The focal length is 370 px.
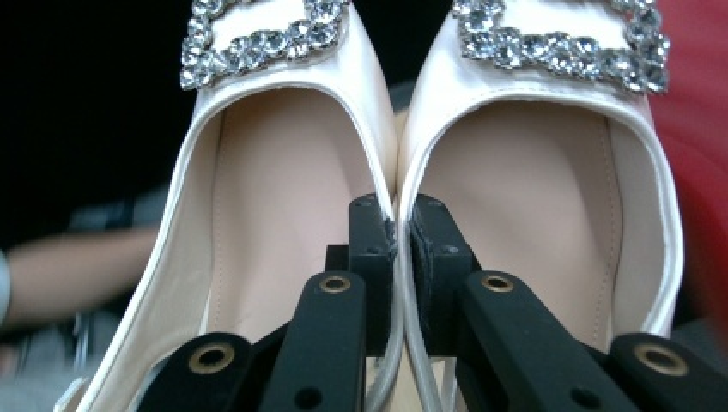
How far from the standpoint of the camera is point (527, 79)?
0.106 meters
